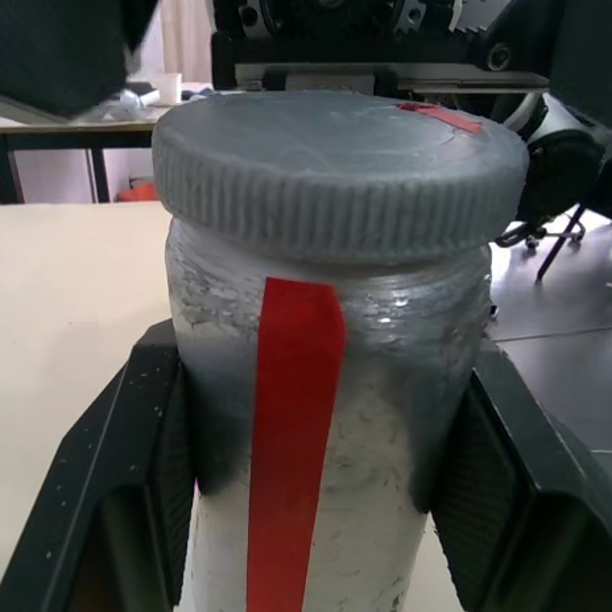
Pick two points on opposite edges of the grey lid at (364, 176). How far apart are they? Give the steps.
Actual size ~ 4.4 cm
Edges: (154, 176), (524, 176)
Size in pixels = 524 - 154 = 370 px
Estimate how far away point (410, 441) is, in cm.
6.7
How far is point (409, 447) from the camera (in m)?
0.068
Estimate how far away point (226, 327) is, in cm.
6.3
